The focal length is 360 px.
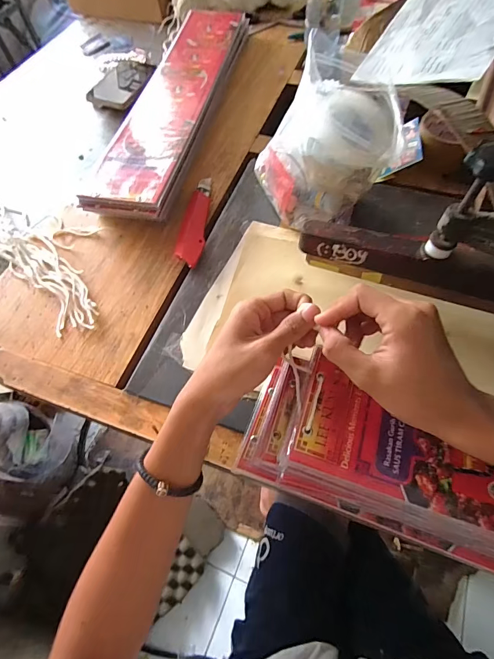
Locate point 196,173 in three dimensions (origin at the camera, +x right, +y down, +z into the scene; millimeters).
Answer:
(-77, -236, 552)

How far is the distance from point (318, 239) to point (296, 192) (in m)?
0.112

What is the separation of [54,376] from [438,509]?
0.379 metres

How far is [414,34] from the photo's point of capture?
451 mm

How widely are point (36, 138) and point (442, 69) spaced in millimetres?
639

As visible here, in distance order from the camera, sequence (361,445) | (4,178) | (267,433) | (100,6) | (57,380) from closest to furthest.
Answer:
1. (361,445)
2. (267,433)
3. (57,380)
4. (4,178)
5. (100,6)

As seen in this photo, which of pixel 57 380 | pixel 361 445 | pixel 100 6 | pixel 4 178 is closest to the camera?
pixel 361 445

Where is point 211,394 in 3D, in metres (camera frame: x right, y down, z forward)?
(-0.029, 0.052, 0.294)

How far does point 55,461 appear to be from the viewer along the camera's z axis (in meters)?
0.970

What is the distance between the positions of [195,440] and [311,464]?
0.312ft

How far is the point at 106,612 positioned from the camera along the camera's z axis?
0.284 metres

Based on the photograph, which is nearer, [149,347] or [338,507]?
[338,507]

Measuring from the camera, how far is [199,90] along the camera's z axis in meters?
0.597

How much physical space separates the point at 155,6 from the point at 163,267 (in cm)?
75.8

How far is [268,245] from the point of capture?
466 millimetres

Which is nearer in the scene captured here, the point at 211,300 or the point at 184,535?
the point at 211,300

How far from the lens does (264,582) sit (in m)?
0.502

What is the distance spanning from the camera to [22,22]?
80.67 inches

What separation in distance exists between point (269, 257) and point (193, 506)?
3.027ft

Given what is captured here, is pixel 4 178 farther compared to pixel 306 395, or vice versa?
pixel 4 178

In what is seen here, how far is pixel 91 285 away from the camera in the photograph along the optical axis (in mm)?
451

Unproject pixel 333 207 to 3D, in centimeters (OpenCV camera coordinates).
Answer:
(10.4, -14.5, 43.6)

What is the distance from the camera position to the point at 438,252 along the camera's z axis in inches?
13.01
